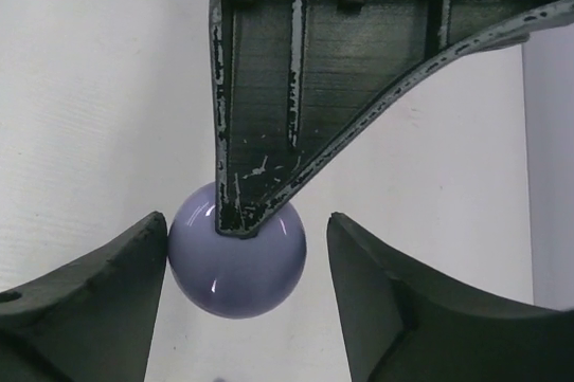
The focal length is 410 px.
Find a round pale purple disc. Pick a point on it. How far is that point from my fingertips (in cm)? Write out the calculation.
Where the fingertips would meet: at (248, 222), depth ≈ 14.9 cm
Round pale purple disc: at (237, 278), depth ≈ 13.7 cm
Forward = object depth - fingertip depth = 13.7 - 14.9 = -1.2 cm
Right of the fingertips ≈ -0.3 cm
Down from the fingertips ≈ 1.7 cm
Straight-line distance = √(forward² + right² + down²) = √((-1.2)² + (-0.3)² + 1.7²) = 2.1 cm
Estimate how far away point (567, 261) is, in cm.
53.6
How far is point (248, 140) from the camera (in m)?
0.126
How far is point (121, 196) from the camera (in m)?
0.330
